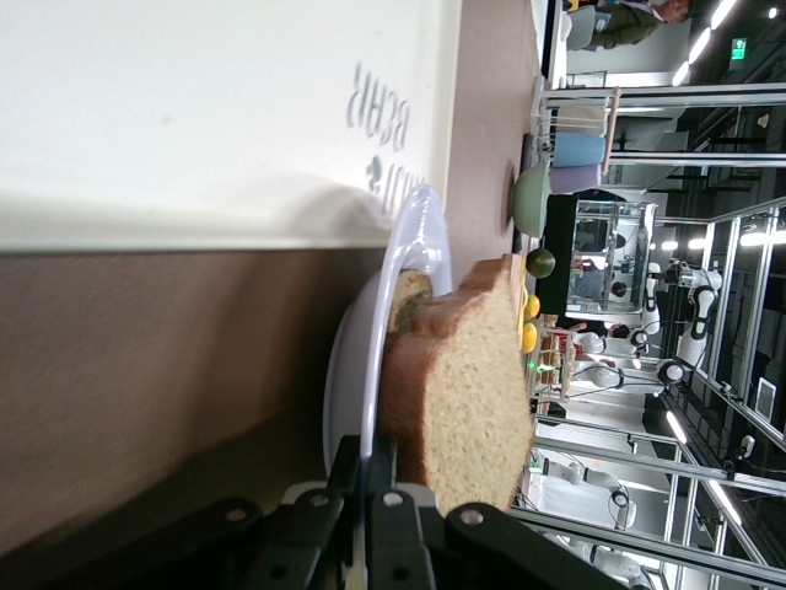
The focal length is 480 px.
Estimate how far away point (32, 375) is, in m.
0.095
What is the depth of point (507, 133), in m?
0.711
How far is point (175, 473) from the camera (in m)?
0.136
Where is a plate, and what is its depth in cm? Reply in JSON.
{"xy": [419, 246], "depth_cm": 23.2}
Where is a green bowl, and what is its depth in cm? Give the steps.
Pixel: (531, 189)
Opposite edges: (525, 232), (533, 168)
Apparent size = √((533 - 525)² + (232 - 168)²) = 64 px
Real size ≈ 11.6 cm
Distance from the camera = focal length · real size / apparent size = 480 · 11.6 / 64 = 87.0 cm
